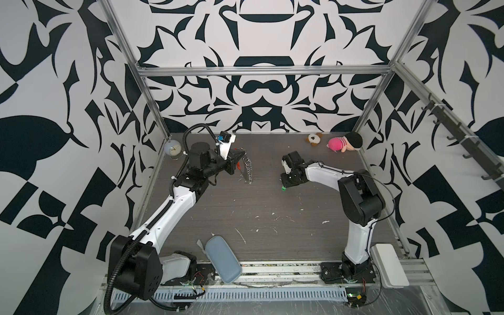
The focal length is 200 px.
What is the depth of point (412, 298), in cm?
70.6
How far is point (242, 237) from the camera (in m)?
0.848
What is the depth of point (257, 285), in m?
0.737
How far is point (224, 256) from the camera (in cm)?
76.7
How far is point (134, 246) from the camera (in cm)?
39.7
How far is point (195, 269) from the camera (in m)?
0.696
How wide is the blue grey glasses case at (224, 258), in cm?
8.1
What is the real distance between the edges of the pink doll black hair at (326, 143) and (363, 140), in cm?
19.6
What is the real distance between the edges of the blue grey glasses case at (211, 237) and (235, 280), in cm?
18.3
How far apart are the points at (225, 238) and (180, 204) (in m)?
0.399
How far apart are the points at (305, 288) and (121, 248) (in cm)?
63.7
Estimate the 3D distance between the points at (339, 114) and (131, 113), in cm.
111.3
